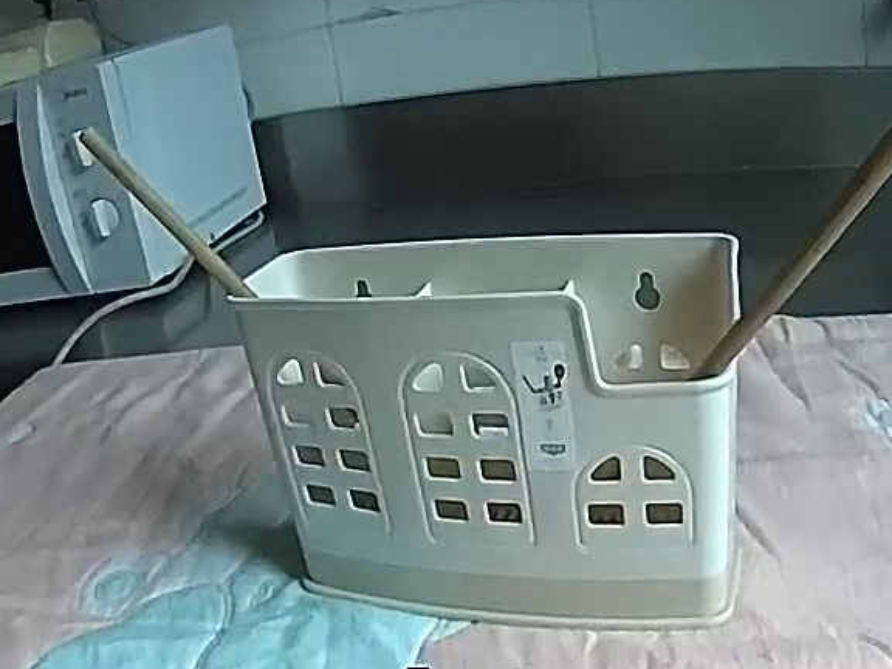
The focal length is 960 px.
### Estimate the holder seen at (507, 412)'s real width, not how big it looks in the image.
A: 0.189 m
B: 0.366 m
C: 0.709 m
A

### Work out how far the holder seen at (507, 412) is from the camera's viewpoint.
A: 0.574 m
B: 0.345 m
B

